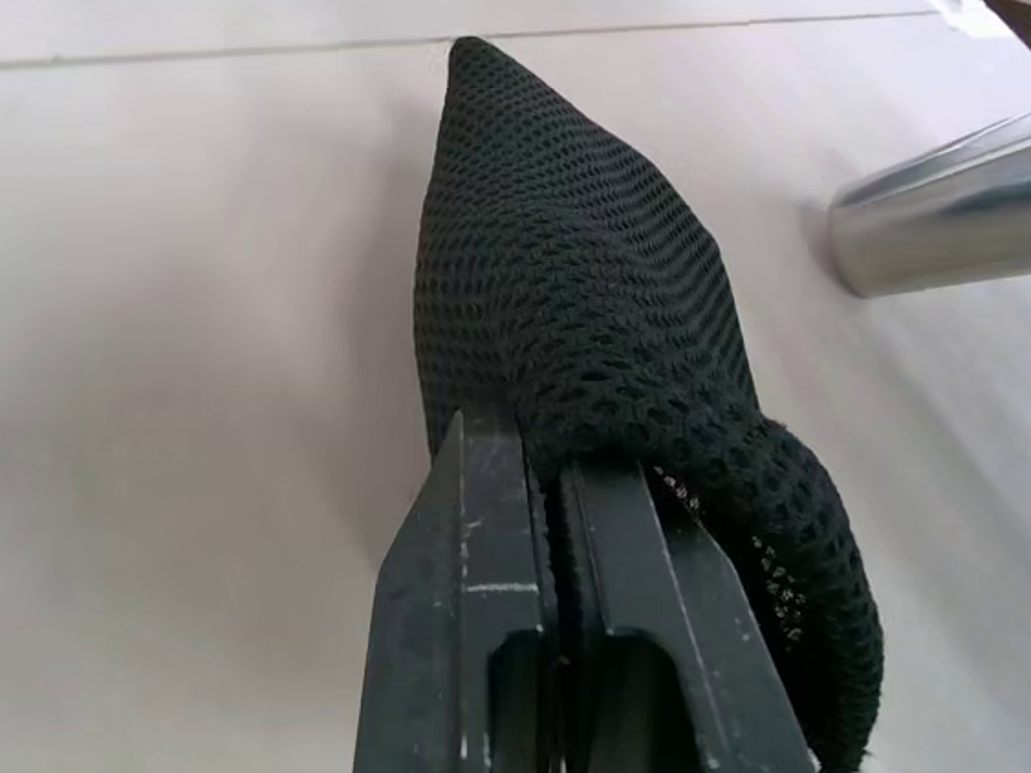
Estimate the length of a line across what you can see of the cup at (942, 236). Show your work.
True span ≈ 4.7 cm
Endpoints: (929, 152), (950, 284)
Span in the image = √((950 - 929)² + (284 - 152)²) = 134 px
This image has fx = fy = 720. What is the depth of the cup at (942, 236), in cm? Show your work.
Depth = focal length · true span / span in the image = 720 · 4.7 / 134 = 25.3 cm
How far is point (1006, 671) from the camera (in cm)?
20.5
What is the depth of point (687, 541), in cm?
6.6
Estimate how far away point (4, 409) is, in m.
0.13
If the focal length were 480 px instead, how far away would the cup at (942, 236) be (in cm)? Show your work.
Depth = focal length · true span / span in the image = 480 · 4.7 / 134 = 16.8 cm
